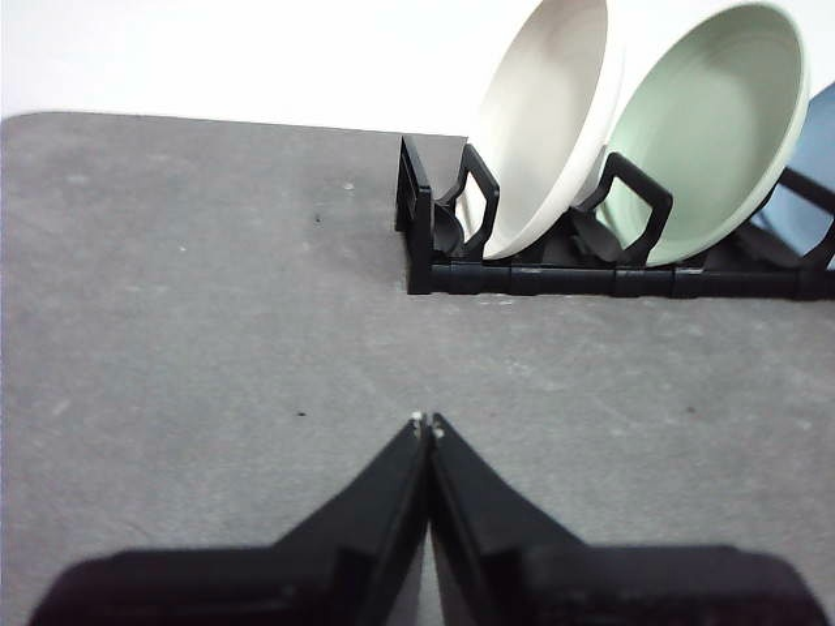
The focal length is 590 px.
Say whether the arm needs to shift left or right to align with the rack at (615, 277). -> right
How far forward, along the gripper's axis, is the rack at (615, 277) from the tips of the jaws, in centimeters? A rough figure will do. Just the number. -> 31
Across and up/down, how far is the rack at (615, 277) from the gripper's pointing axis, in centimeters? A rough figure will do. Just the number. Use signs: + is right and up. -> 14, -6
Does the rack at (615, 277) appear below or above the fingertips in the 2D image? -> above
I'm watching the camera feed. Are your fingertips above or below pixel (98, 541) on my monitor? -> above
